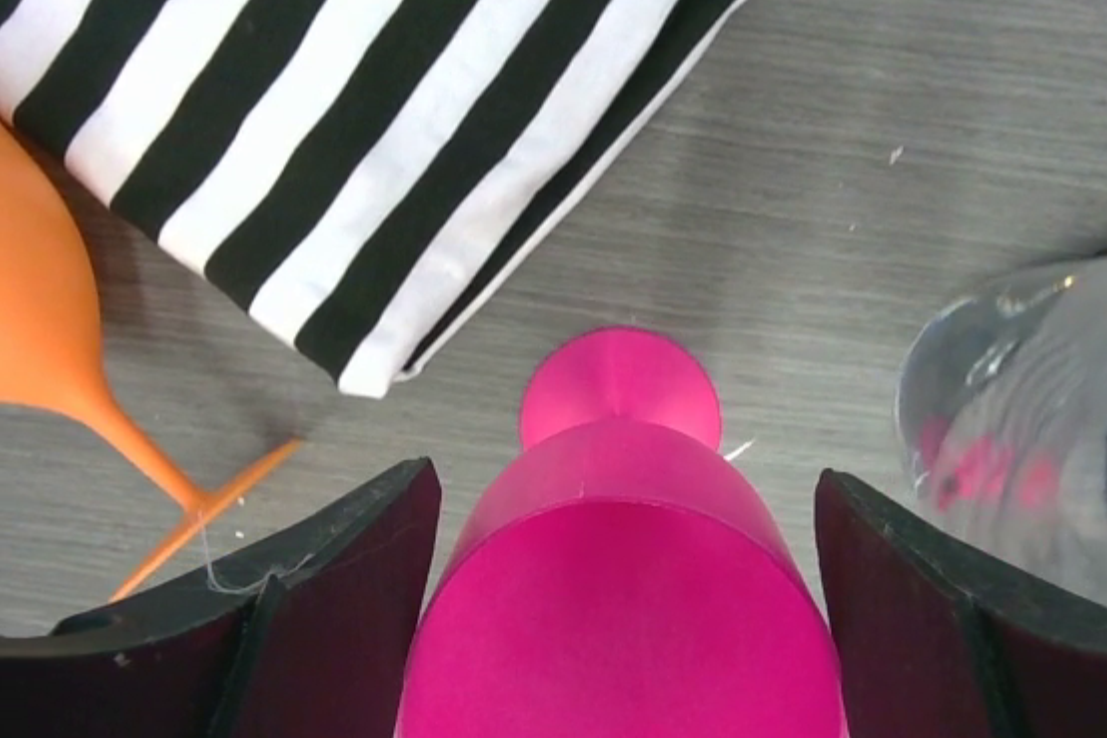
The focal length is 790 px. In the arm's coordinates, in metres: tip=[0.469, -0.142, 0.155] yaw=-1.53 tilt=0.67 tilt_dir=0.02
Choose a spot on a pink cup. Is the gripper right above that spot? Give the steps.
Pink cup: pixel (620, 703)
Going straight down, the gripper lands at: (623, 480)
Gap right in the picture ≈ 0.000 m
Gap up in the picture ≈ -0.027 m
Picture right, in the arm's axes = (cos(yaw), sin(yaw)) = (cos(-1.53), sin(-1.53)) = (0.041, -0.999)
Picture up, in the arm's axes = (-sin(yaw), cos(yaw)) = (0.999, 0.041)
Move = gap right * picture right + gap up * picture up = 0.000 * (0.041, -0.999) + (-0.027) * (0.999, 0.041) = (-0.027, -0.001) m
Target = tip + move = (0.469, -0.142) + (-0.027, -0.001) = (0.442, -0.143) m
Distance to move = sqrt((-0.027)^2 + (-0.001)^2) = 0.027 m
Lined up (within 0.02 m)? 0.027 >= 0.02, so no
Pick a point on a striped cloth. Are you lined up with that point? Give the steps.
Striped cloth: pixel (344, 107)
Going straight down, the gripper lands at: (623, 480)
Gap right in the picture ≈ -0.092 m
Gap up in the picture ≈ 0.085 m
Picture right, in the arm's axes = (cos(yaw), sin(yaw)) = (cos(-1.53), sin(-1.53)) = (0.041, -0.999)
Picture up, in the arm's axes = (-sin(yaw), cos(yaw)) = (0.999, 0.041)
Move = gap right * picture right + gap up * picture up = -0.092 * (0.041, -0.999) + 0.085 * (0.999, 0.041) = (0.081, 0.095) m
Target = tip + move = (0.469, -0.142) + (0.081, 0.095) = (0.550, -0.047) m
Distance to move = sqrt(0.081^2 + 0.095^2) = 0.125 m
Lined up (within 0.02 m)? 0.125 >= 0.02, so no
